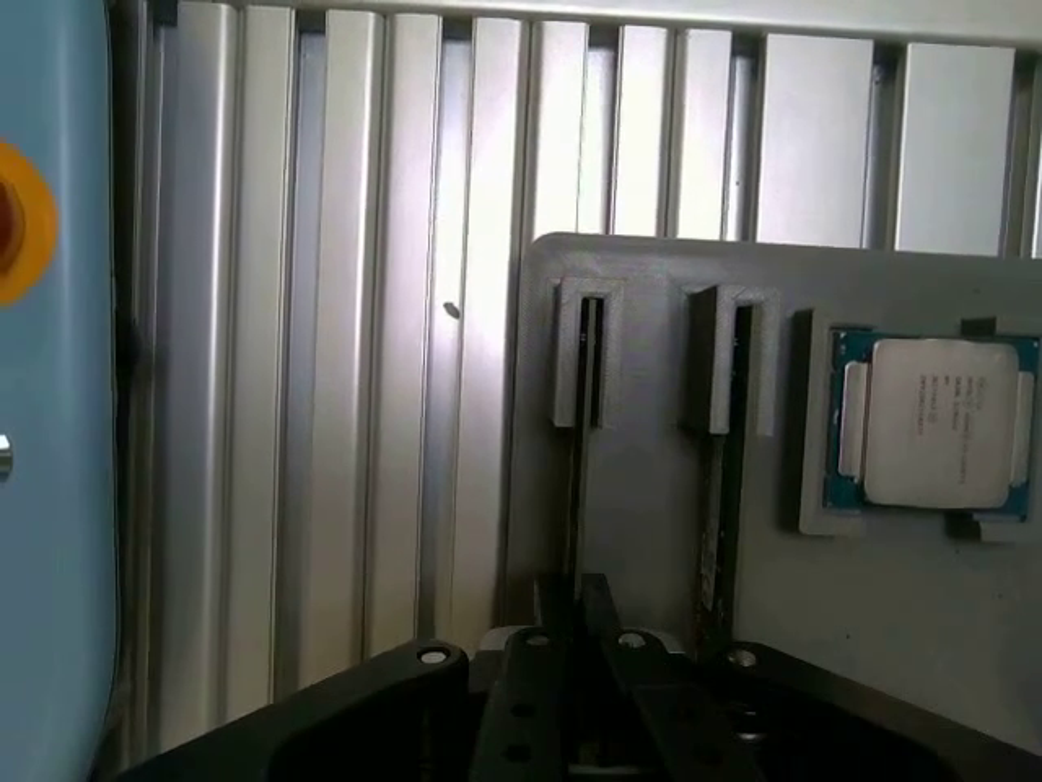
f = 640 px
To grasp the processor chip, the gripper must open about 5.0 cm.
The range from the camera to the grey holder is 17.2 cm.
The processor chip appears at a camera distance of 15.7 cm.
